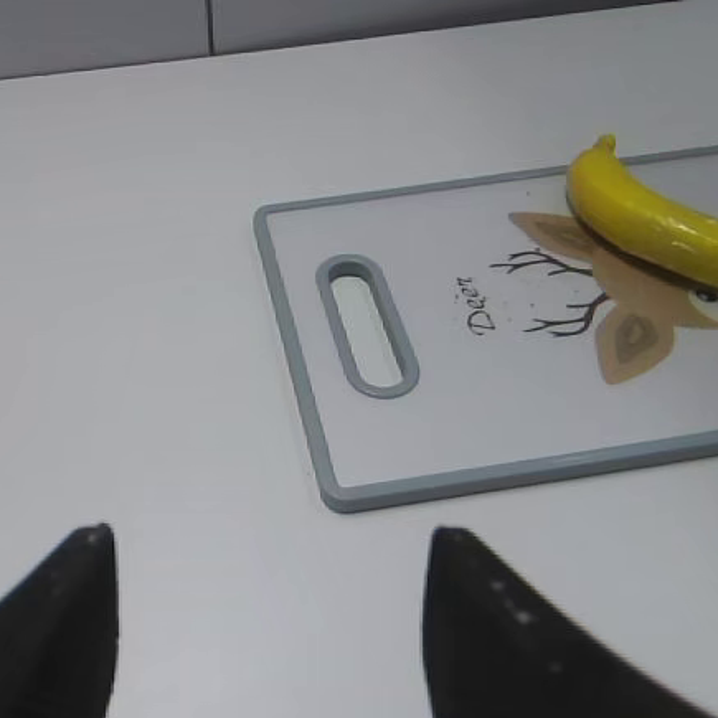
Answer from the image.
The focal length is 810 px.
whats the distance gripper tips -> the board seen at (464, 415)
A. 30.0 cm
B. 61.9 cm
A
